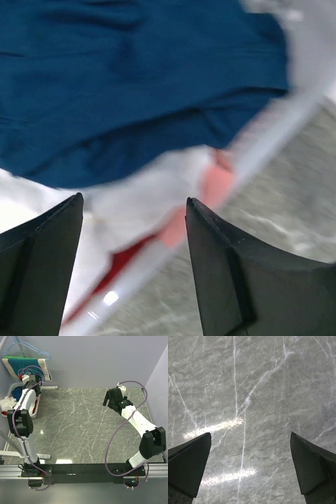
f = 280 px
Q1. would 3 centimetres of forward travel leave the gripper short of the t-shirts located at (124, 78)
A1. Yes.

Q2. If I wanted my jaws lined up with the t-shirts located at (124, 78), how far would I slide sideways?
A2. 0.7 centimetres left.

